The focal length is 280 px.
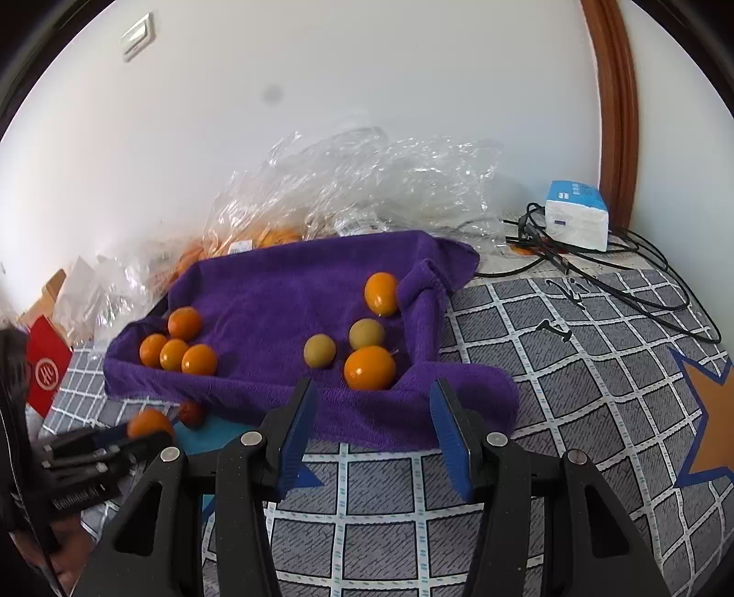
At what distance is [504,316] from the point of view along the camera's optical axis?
21.4 centimetres

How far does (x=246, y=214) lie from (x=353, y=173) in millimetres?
177

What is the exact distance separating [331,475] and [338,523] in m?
0.031

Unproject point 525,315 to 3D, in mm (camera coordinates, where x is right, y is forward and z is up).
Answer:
(124, 207, -3)

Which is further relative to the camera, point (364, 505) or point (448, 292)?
point (448, 292)

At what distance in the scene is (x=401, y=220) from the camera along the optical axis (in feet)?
1.099

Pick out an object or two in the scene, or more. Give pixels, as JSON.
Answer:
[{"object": "red card", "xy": [45, 368]}]

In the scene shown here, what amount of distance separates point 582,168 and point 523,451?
52.6 centimetres

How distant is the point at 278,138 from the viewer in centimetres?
36.4

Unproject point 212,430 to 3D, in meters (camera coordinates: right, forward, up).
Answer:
(-0.122, 0.176, -0.089)

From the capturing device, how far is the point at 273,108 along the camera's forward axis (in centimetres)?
33.2

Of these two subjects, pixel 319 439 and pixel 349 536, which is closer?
pixel 349 536

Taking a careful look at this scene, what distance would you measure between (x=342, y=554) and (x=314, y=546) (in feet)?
0.053

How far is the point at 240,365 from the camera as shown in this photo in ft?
0.729

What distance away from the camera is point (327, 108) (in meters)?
0.336

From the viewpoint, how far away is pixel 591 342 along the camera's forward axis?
17.1cm

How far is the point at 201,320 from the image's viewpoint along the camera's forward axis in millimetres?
270
